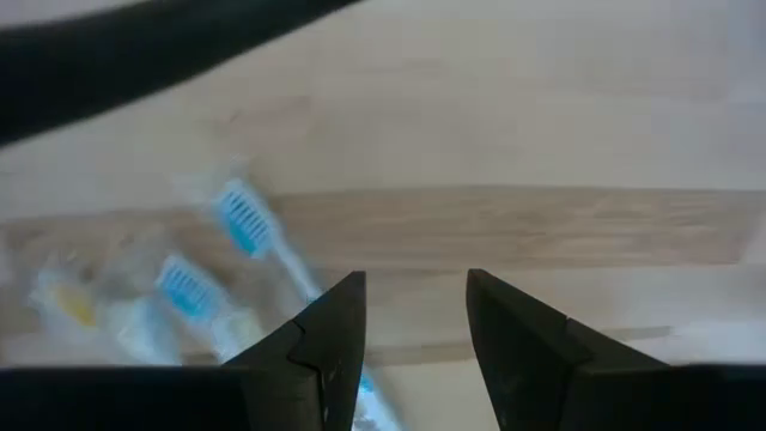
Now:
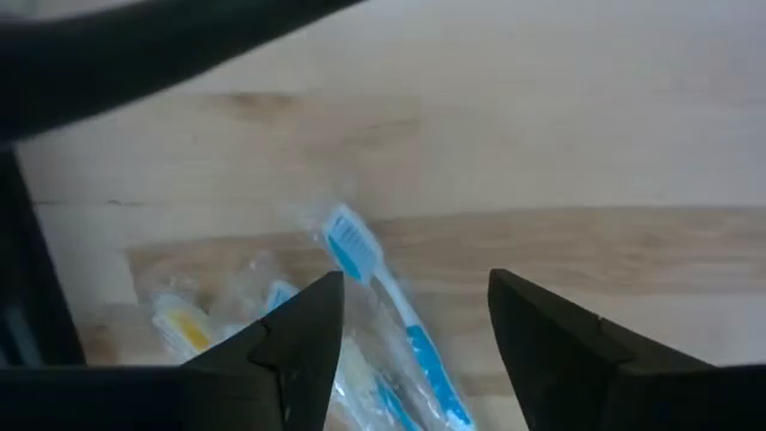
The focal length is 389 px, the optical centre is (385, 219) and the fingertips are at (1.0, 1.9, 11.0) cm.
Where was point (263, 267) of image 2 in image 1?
[152, 242]
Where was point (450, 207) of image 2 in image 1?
[344, 184]
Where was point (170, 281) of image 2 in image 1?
[50, 257]
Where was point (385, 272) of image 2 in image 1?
[285, 246]
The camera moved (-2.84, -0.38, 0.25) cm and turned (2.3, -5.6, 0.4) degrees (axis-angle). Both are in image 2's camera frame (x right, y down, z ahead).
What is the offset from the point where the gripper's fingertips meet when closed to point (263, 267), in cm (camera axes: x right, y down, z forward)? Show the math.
Same point in image 1: (152, 242)
Lens distortion: small
Without the rotation = (152, 242) rotated by (-2.3, 5.6, -0.4) degrees = (201, 258)
Parallax in x = 201 − 263 = -62 px
Pixels from centre = 201 − 385 = -184 px
Depth = (focal length × move right − pixels from centre × move ahead) / parallax = (389 × (-2.84) − (-184) × 0.25) / (-62) = (-1104.76 − (-46)) / (-62) = -1058.76 / (-62) = 17.1 cm
Right of the camera = (x − centre x) × depth / focal length = (263 − 385) × 17.1 / 389 = -5.4 cm
Down from the camera = (y − centre y) × depth / focal length = (267 − 219) × 17.1 / 389 = 2.1 cm
From the fingertips = (right, down, depth) − fingertips = (-5.4, 2.1, 17.1) − (1.0, 1.9, 11.0) = (-6.4, 0.2, 6.1) cm
Would the fingertips close on that exact spot? no
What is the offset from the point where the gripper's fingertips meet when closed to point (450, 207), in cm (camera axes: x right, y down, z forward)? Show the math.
Same point in image 1: (344, 184)
Lens distortion: small
Without the rotation = (344, 184) rotated by (-2.3, 5.6, -0.4) degrees = (382, 200)
Parallax in x = 382 − 450 = -68 px
Pixels from centre = 382 − 385 = -3 px
Depth = (focal length × move right − pixels from centre × move ahead) / parallax = (389 × (-2.84) − (-3) × 0.25) / (-68) = (-1104.76 − (-0.75)) / (-68) = -1104.01 / (-68) = 16.2 cm
Right of the camera = (x − centre x) × depth / focal length = (450 − 385) × 16.2 / 389 = 2.7 cm
Down from the camera = (y − centre y) × depth / focal length = (207 − 219) × 16.2 / 389 = -0.5 cm
From the fingertips = (right, down, depth) − fingertips = (2.7, -0.5, 16.2) − (1.0, 1.9, 11.0) = (1.7, -2.4, 5.2) cm
Would the fingertips close on that exact spot? no
